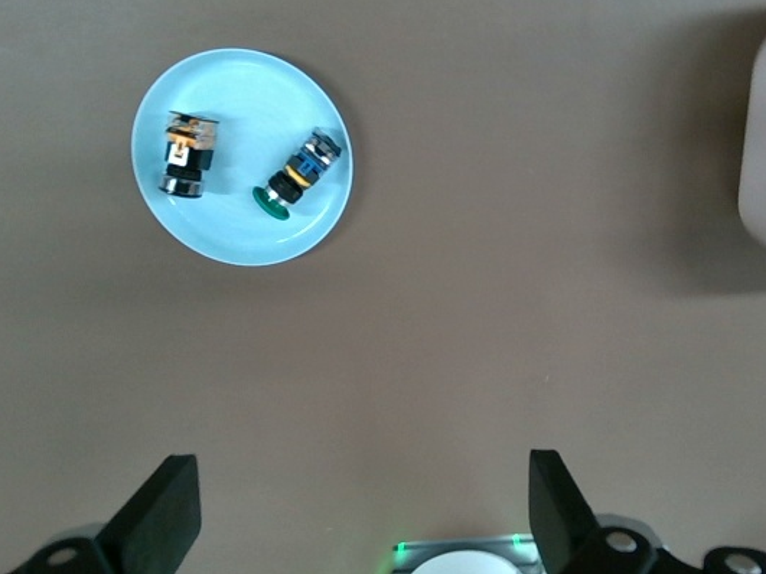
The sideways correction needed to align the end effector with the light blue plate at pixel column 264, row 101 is 4.2 inches left.
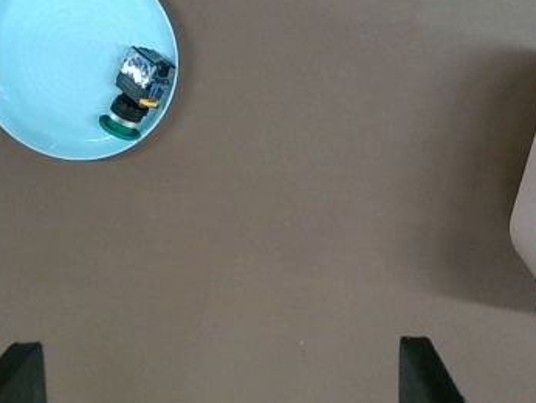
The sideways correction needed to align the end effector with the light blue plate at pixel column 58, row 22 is 6.9 inches left.
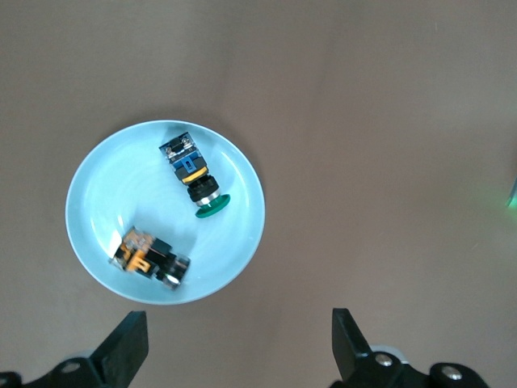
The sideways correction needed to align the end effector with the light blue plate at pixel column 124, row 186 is 4.8 inches left.
